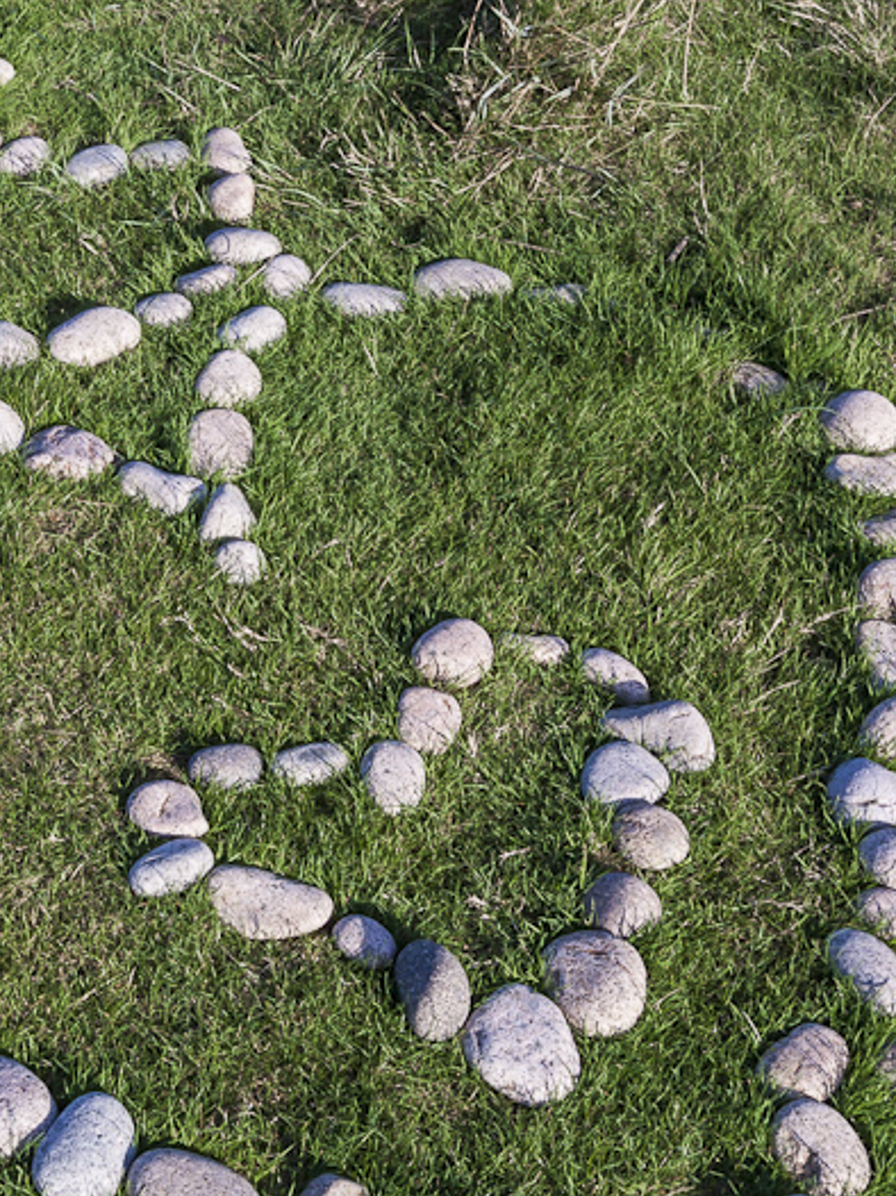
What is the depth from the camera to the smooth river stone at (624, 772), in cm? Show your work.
Opposite edges: (580, 778), (670, 778)
Real span across the view: about 15.0 cm
Apparent span = 670 - 580 = 90 px
Focal length: about 1500 px
Depth = focal length * real span / apparent span = 1500 * 15.0 / 90 = 250.0 cm
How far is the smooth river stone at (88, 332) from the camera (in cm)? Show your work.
Opposite edges: (53, 357), (134, 316)
Real span across the view: about 19.1 cm
Apparent span = sqrt((134 - 53)^2 + (357 - 316)^2) = 91 px
Depth = focal length * real span / apparent span = 1500 * 19.1 / 91 = 314.8 cm
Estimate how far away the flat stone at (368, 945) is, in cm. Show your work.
Opposite edges: (333, 926), (396, 956)
Real span across the view: about 10.6 cm
Apparent span = sqrt((396 - 333)^2 + (956 - 926)^2) = 70 px
Depth = focal length * real span / apparent span = 1500 * 10.6 / 70 = 227.1 cm
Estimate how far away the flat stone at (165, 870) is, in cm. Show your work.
Opposite edges: (130, 890), (207, 845)
Real span across the view: about 13.9 cm
Apparent span = sqrt((207 - 130)^2 + (890 - 845)^2) = 89 px
Depth = focal length * real span / apparent span = 1500 * 13.9 / 89 = 234.3 cm
